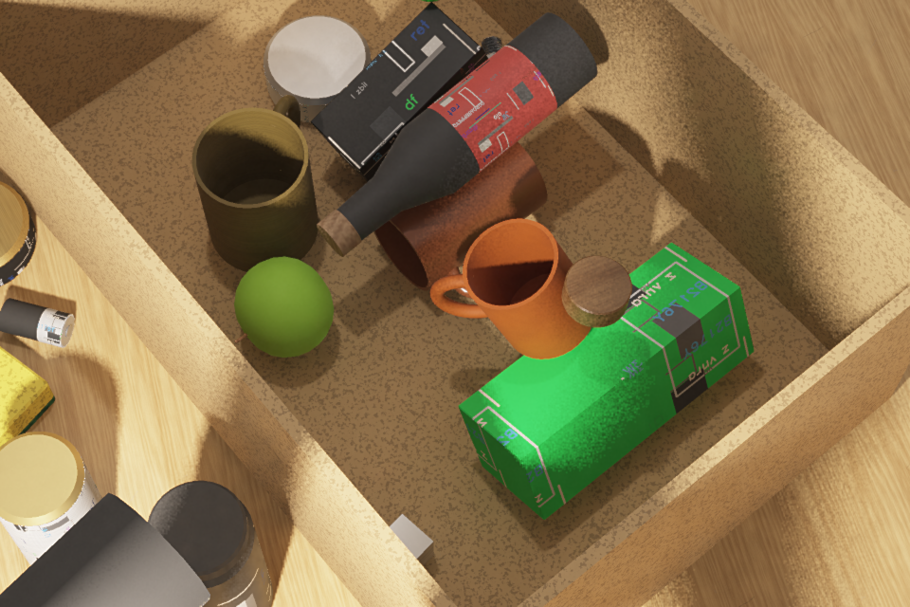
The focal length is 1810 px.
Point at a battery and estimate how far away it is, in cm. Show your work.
Pixel: (36, 322)
Endpoints: (32, 338), (40, 305)
Size in pixels = sqrt((40 - 32)^2 + (338 - 305)^2) = 34 px
Real size ≈ 2.5 cm
Depth = focal length * real size / size in pixels = 1810 * 2.5 / 34 = 133.1 cm
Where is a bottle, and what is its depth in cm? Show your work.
Pixel: (468, 128)
Endpoints: (328, 242), (579, 37)
Size in pixels = sqrt((579 - 328)^2 + (242 - 37)^2) = 324 px
Real size ≈ 23.5 cm
Depth = focal length * real size / size in pixels = 1810 * 23.5 / 324 = 131.3 cm
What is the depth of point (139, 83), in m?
1.460
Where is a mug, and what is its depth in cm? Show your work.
Pixel: (513, 279)
Endpoints: (470, 247), (575, 347)
Size in pixels = sqrt((575 - 470)^2 + (347 - 247)^2) = 145 px
Real size ≈ 10.3 cm
Depth = focal length * real size / size in pixels = 1810 * 10.3 / 145 = 128.6 cm
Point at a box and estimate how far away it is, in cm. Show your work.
Pixel: (609, 383)
Endpoints: (489, 472), (729, 279)
Size in pixels = sqrt((729 - 489)^2 + (472 - 279)^2) = 308 px
Real size ≈ 21.8 cm
Depth = focal length * real size / size in pixels = 1810 * 21.8 / 308 = 128.1 cm
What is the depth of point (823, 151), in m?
1.184
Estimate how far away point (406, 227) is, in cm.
131.9
